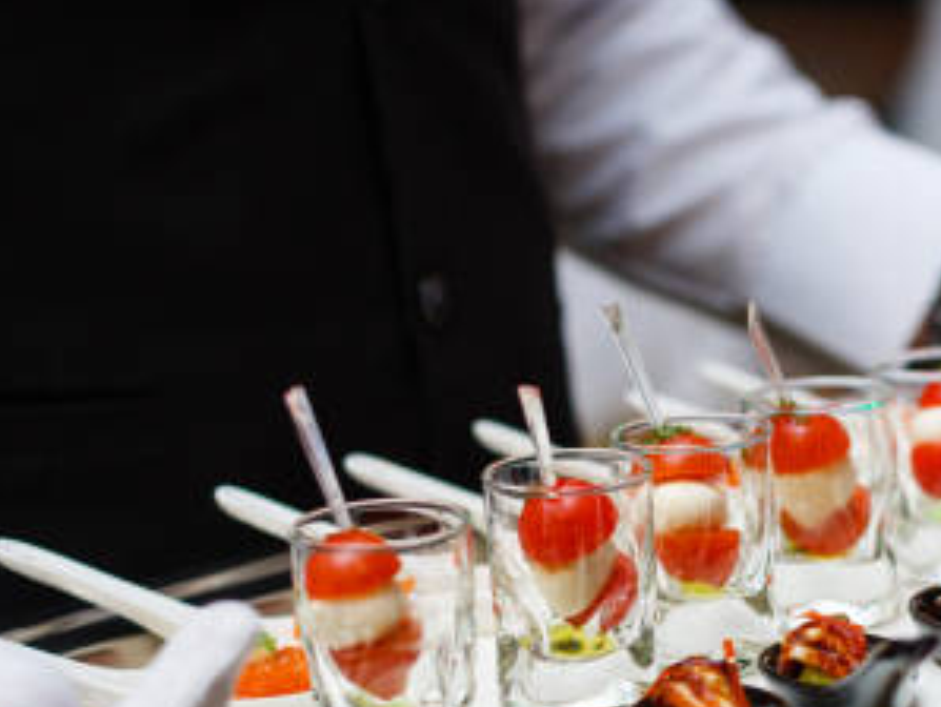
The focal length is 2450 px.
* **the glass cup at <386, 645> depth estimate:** 59.6 cm
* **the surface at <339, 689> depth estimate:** 59.8 cm
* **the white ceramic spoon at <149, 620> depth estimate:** 63.4 cm
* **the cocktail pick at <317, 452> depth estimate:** 61.8 cm
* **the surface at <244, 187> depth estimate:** 75.7 cm
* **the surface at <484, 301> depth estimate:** 81.7 cm
